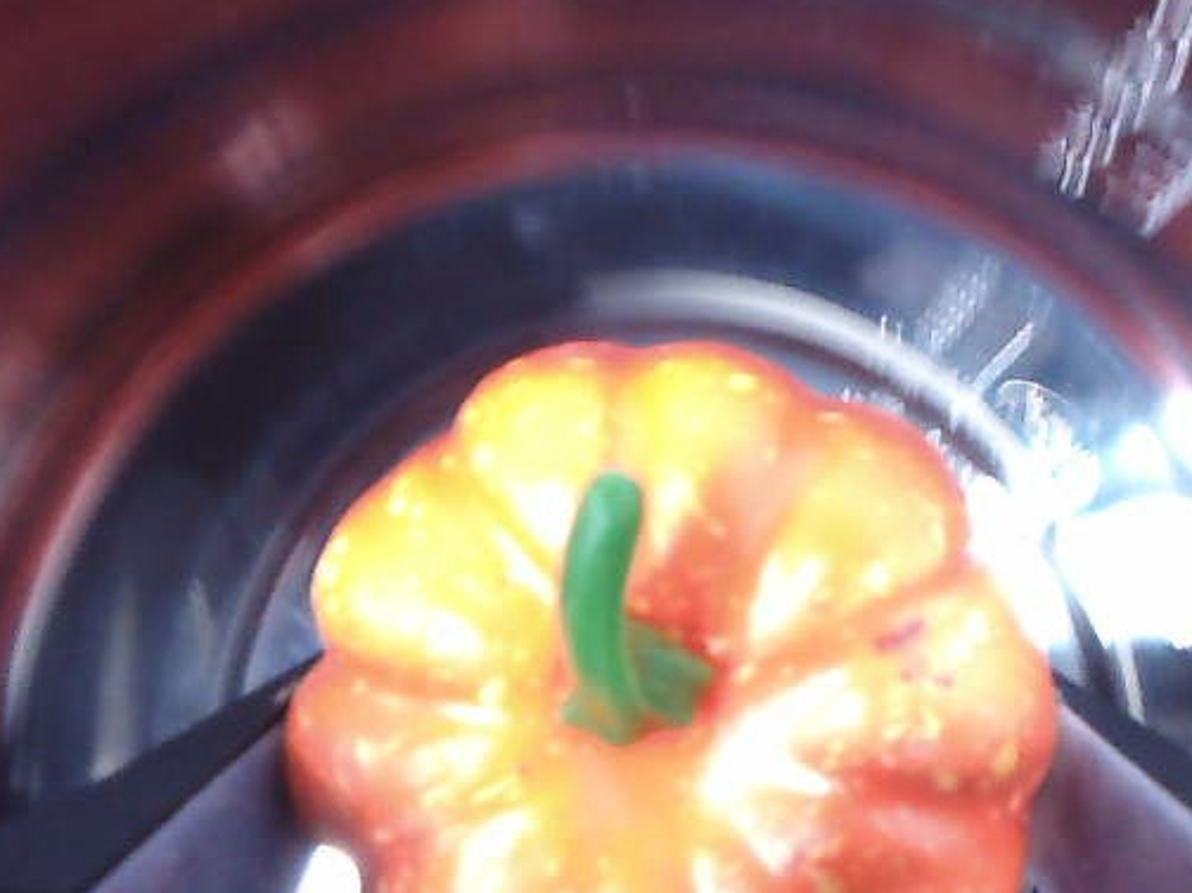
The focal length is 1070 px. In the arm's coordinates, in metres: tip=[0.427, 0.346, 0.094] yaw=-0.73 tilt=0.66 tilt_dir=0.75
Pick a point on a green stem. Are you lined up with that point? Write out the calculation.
Green stem: at (610, 624)
Going straight down, the gripper lands at: (672, 681)
Error right in the picture: about -0.008 m
Error up in the picture: about 0.000 m
Picture right, in the arm's axes = (cos(yaw), sin(yaw)) = (cos(-0.73), sin(-0.73)) = (0.745, -0.667)
Picture up, in the arm's axes = (-sin(yaw), cos(yaw)) = (0.667, 0.745)
Move = error right * picture right + error up * picture up = -0.008 * (0.745, -0.667) + 0.000 * (0.667, 0.745) = (-0.006, 0.005) m
Target = tip + move = (0.427, 0.346) + (-0.006, 0.005) = (0.421, 0.351) m
Length of the move = sqrt((-0.006)^2 + 0.005^2) = 0.008 m
Lined up (within 0.02 m)? 0.008 < 0.02, so yes
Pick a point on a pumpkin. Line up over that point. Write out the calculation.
Pumpkin: at (667, 799)
Going straight down, the gripper lands at: (672, 681)
Error right in the picture: about -0.003 m
Error up in the picture: about -0.013 m
Picture right, in the arm's axes = (cos(yaw), sin(yaw)) = (cos(-0.73), sin(-0.73)) = (0.745, -0.667)
Picture up, in the arm's axes = (-sin(yaw), cos(yaw)) = (0.667, 0.745)
Move = error right * picture right + error up * picture up = -0.003 * (0.745, -0.667) + (-0.013) * (0.667, 0.745) = (-0.011, -0.008) m
Target = tip + move = (0.427, 0.346) + (-0.011, -0.008) = (0.416, 0.338) m
Length of the move = sqrt((-0.011)^2 + (-0.008)^2) = 0.014 m
Lined up already (within 0.02 m)? 0.014 < 0.02, so yes
